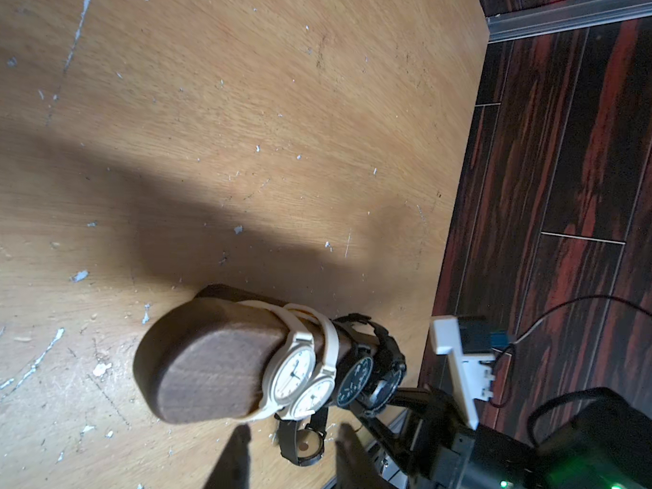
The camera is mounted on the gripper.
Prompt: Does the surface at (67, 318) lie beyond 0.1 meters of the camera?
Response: yes

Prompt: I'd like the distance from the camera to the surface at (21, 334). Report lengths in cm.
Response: That's 13.1 centimeters.

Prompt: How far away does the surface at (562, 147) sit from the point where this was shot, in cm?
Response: I'd estimate 63.8 centimeters.

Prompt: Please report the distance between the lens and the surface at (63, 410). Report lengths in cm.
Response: Approximately 15.1 centimeters.

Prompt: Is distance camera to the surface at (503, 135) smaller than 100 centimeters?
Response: yes

